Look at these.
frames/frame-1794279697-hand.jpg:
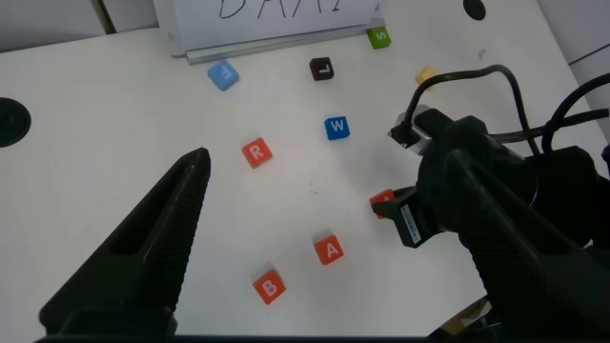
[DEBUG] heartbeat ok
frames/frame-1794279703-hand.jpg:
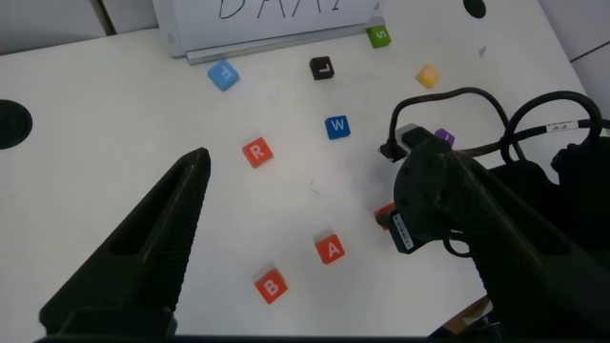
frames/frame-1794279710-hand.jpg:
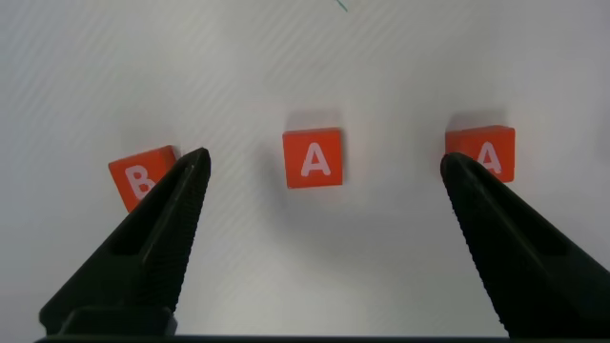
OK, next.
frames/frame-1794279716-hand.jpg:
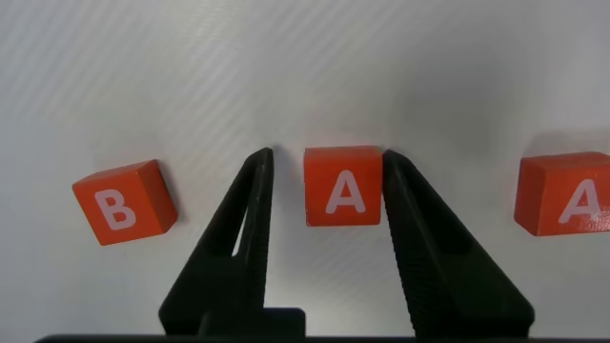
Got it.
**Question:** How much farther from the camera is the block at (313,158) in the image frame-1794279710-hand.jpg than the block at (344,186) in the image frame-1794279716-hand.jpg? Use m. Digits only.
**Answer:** 0.043

